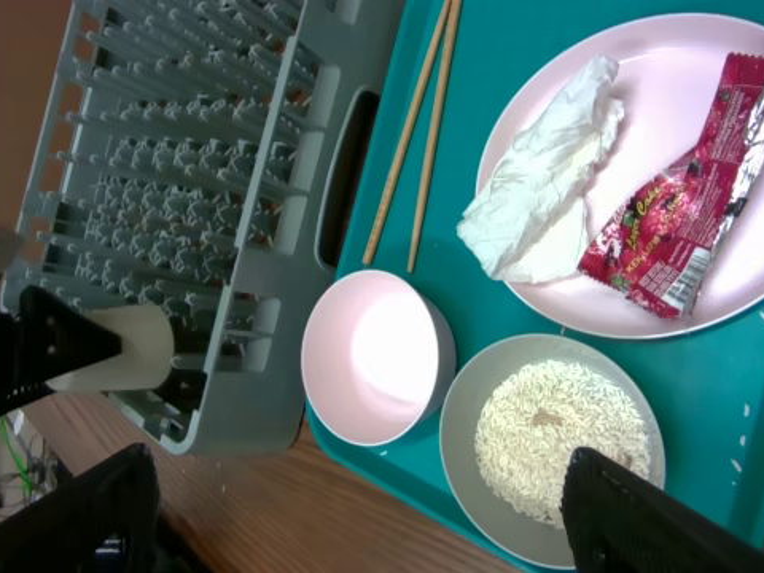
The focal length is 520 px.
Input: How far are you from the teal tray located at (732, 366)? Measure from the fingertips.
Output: 0.258 m
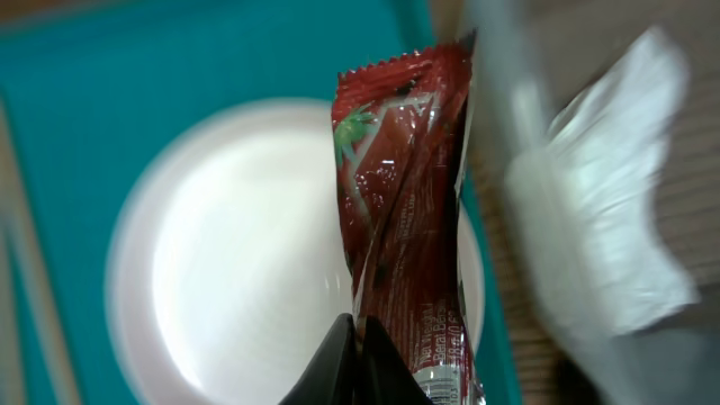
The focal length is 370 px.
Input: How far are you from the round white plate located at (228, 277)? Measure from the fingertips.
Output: 0.100 m
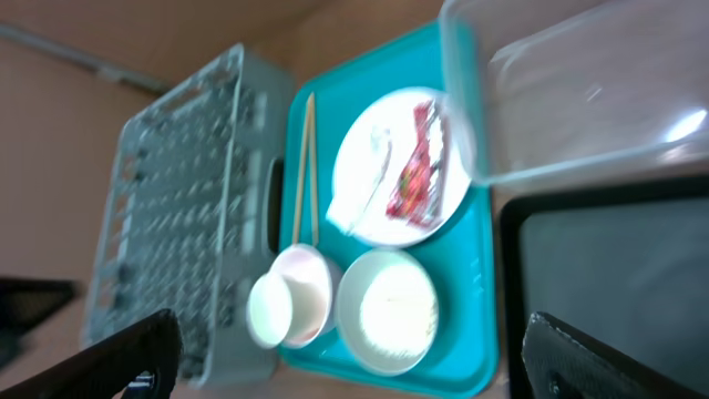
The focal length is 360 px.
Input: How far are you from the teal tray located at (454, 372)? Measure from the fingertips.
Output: 0.305 m
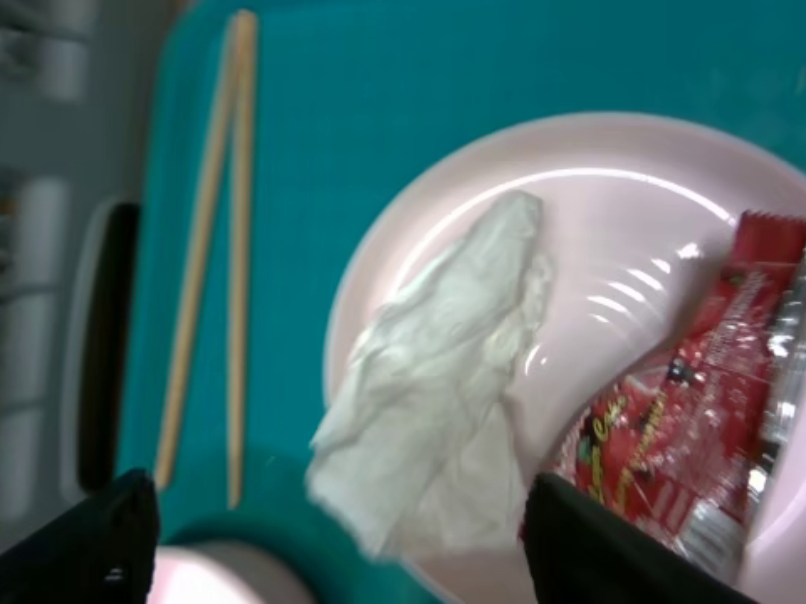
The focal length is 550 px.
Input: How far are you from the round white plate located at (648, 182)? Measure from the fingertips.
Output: 0.165 m
